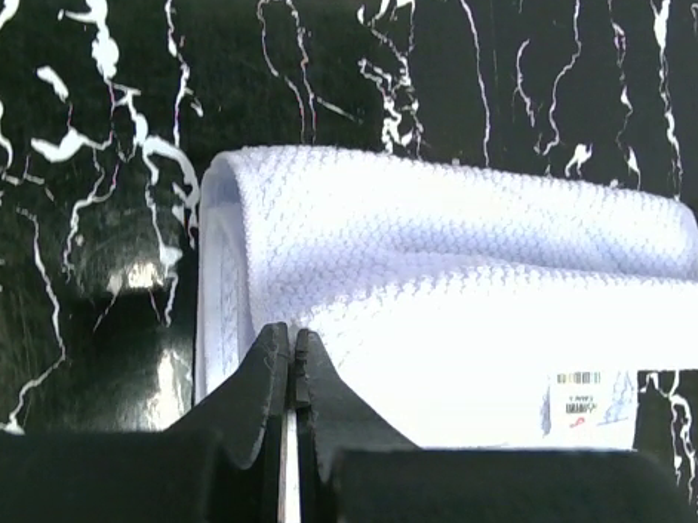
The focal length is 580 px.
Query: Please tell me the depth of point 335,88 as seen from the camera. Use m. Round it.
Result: Approximately 0.23 metres
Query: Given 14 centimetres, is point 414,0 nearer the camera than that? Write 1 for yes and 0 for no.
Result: 0
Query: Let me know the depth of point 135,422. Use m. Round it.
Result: Approximately 0.19 metres
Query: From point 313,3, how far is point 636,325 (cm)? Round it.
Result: Approximately 17 centimetres
